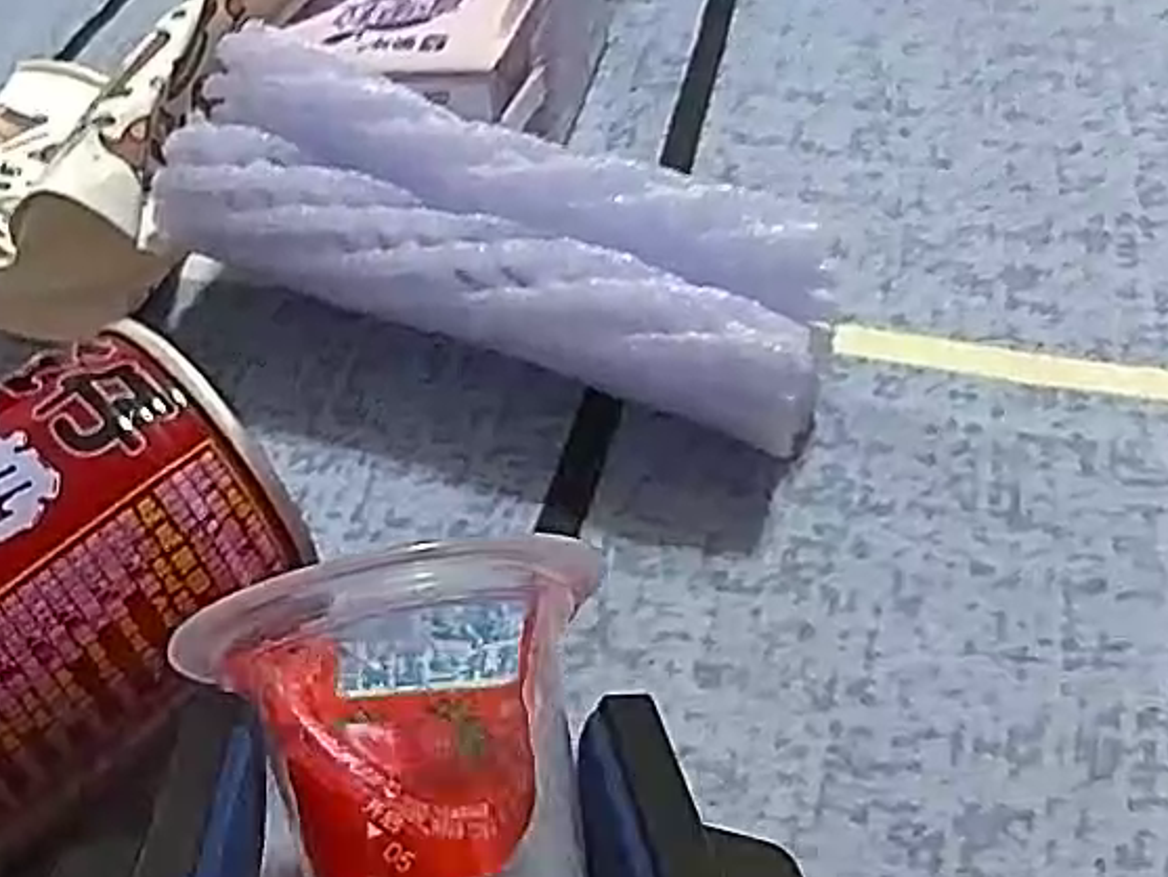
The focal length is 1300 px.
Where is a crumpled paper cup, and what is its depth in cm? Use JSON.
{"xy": [70, 191], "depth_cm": 20.3}
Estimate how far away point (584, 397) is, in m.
0.201
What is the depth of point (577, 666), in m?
0.168
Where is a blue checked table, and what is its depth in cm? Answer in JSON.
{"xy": [1066, 601], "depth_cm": 15.7}
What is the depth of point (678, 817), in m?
0.096
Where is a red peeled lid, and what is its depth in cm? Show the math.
Position in the image: (426, 771)
Opposite edges: (284, 776), (535, 737)
Span in the image = √((535 - 284)² + (776 - 737)²) = 254 px
Actual span ≈ 2.2 cm
Distance from the camera = focal length × actual span / span in the image = 1300 × 2.2 / 254 = 11.3 cm
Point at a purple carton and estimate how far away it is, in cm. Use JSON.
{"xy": [437, 3], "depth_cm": 22.5}
